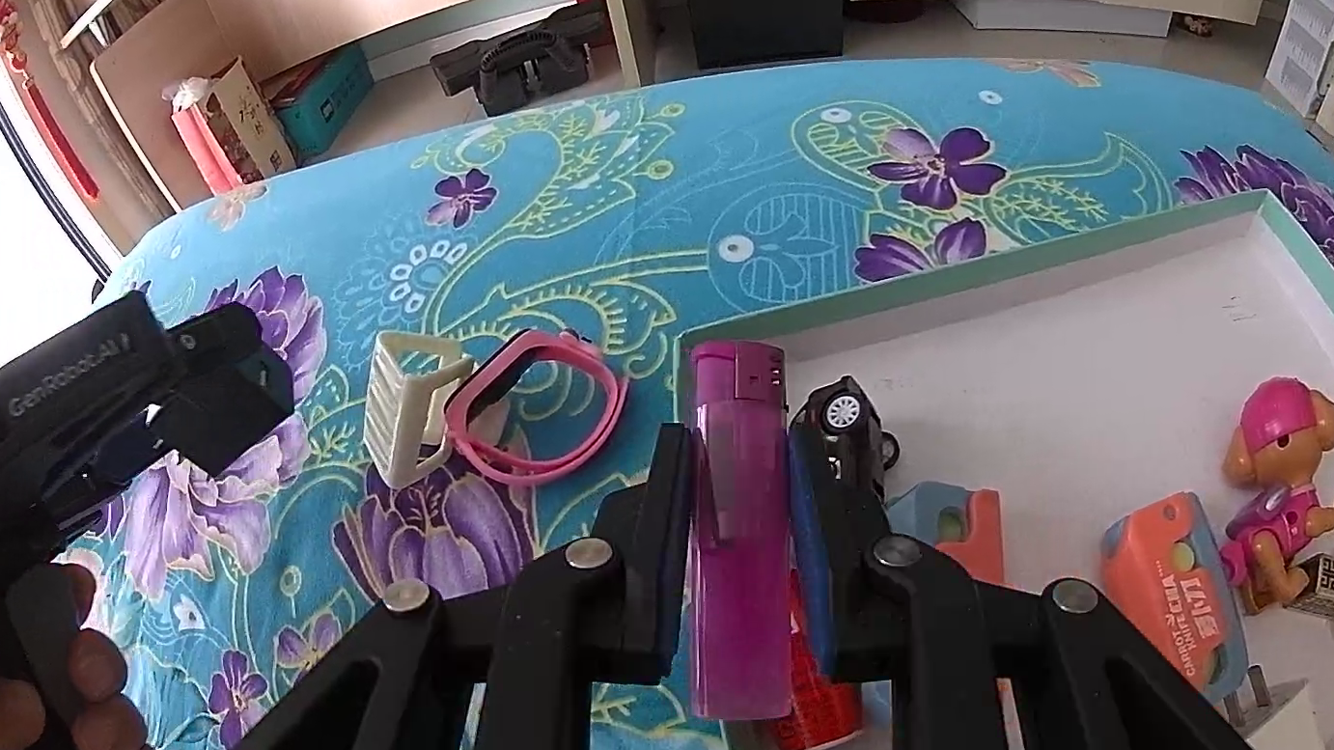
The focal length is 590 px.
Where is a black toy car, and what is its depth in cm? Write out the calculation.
Position in the image: (860, 451)
Opposite edges: (816, 390), (883, 476)
Size in pixels = √((883 - 816)² + (476 - 390)²) = 109 px
True size ≈ 3.2 cm
Distance = focal length × true size / size in pixels = 590 × 3.2 / 109 = 17.3 cm
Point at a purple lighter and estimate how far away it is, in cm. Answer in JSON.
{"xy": [742, 433], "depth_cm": 12.0}
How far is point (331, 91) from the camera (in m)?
1.263
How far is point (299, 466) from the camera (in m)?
0.203
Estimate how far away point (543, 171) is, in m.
0.298
